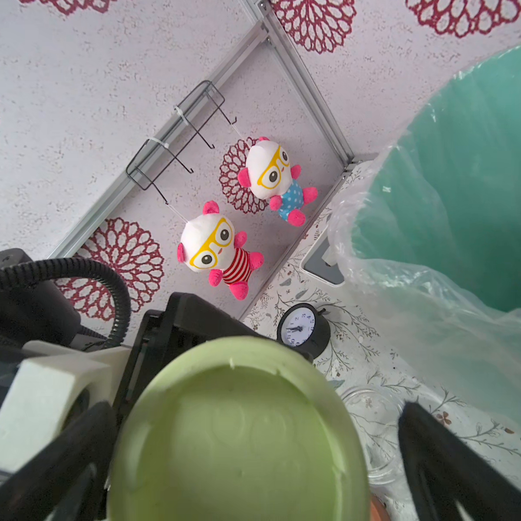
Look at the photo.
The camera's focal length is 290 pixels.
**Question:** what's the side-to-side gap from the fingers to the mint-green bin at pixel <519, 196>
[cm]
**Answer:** 24.6 centimetres right

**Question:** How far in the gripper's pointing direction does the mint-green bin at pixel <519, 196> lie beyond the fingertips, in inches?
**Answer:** 8.2 inches

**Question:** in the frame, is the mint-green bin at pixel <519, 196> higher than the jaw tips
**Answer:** yes

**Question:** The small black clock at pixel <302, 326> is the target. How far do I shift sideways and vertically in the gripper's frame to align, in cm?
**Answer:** 7.5 centimetres right / 24.2 centimetres down

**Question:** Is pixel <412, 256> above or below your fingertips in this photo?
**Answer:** above

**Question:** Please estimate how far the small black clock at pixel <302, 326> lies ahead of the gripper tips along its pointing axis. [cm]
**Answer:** 33.9 centimetres

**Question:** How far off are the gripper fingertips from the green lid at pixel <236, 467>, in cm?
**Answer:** 1.4 centimetres

